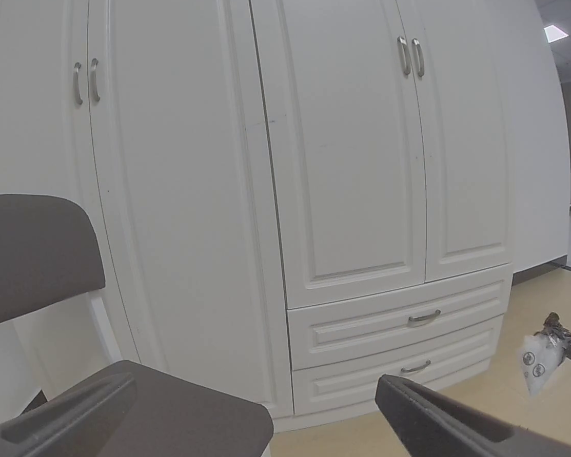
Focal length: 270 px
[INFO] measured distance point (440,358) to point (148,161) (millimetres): 1025
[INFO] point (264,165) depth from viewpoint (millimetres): 580
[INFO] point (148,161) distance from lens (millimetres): 530
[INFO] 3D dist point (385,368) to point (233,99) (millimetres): 831
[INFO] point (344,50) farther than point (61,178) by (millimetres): 86
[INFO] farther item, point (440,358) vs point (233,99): point (440,358)
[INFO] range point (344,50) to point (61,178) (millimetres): 737
